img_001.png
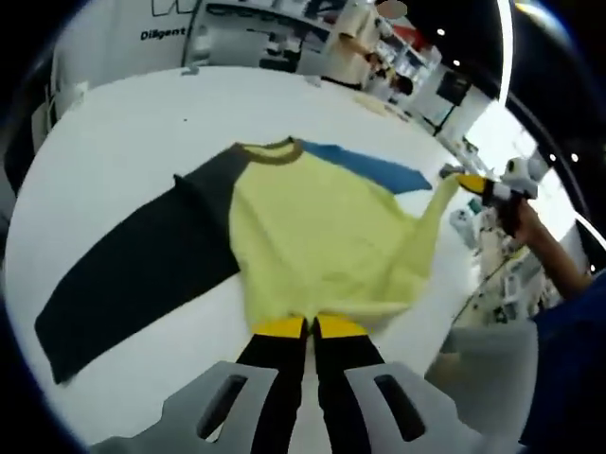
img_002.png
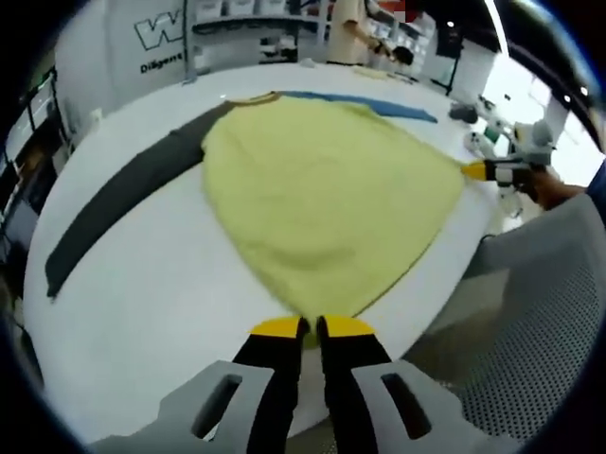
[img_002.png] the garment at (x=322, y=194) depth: 8 inches.
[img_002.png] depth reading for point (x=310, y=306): 5 inches.
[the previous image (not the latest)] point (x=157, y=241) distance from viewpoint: 7 inches.
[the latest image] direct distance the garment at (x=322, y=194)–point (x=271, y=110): 9 inches.
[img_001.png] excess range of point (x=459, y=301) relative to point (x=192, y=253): 5 inches.
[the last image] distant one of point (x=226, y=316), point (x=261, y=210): Point (x=261, y=210).
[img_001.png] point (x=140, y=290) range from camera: 6 inches.
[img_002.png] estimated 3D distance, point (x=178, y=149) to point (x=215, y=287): 9 inches.
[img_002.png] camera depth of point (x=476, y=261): 6 inches.
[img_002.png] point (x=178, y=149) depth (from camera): 9 inches.
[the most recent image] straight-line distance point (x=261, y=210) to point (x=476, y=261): 9 inches.
